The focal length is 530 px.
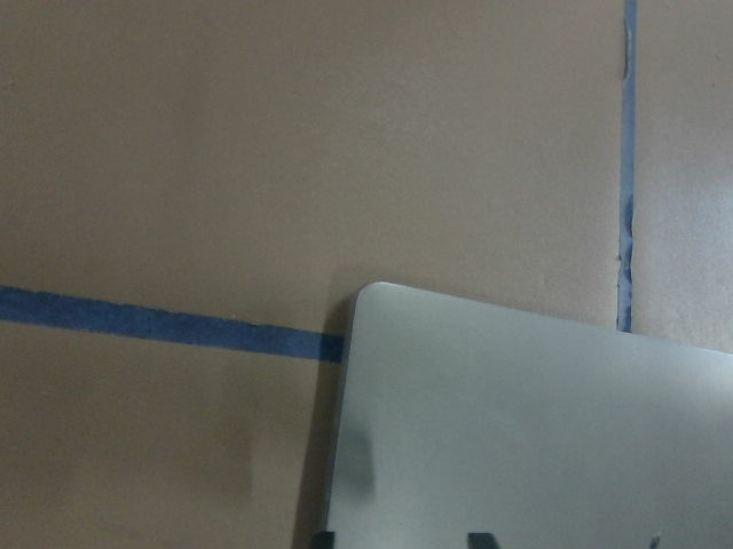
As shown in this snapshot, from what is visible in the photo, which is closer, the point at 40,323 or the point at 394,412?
the point at 40,323

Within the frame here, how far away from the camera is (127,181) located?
172mm

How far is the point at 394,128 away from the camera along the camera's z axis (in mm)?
218

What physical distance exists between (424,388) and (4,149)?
159 millimetres

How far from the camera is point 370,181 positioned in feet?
0.69

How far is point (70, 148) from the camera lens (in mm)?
166

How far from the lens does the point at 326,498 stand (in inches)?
7.18

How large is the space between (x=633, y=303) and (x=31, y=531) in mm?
265

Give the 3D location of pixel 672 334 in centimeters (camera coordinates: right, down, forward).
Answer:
(16.0, 3.0, 27.8)

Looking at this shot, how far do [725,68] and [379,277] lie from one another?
280 millimetres

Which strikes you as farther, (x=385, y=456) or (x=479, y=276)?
(x=479, y=276)

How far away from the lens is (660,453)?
0.25 metres

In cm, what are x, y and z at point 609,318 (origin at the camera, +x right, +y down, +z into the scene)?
(11.8, 2.0, 25.9)

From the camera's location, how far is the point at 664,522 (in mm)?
251

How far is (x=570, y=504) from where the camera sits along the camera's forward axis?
0.745 feet

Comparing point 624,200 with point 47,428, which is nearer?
point 47,428

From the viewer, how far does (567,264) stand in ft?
0.82

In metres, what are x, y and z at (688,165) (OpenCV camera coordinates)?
(0.182, -0.064, 0.300)

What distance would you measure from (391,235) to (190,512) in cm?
12.1

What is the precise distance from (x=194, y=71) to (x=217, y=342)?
0.310 ft

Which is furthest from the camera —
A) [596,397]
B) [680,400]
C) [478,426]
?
[680,400]

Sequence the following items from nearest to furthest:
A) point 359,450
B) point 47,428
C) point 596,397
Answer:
point 47,428 < point 359,450 < point 596,397

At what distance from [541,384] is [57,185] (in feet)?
0.64
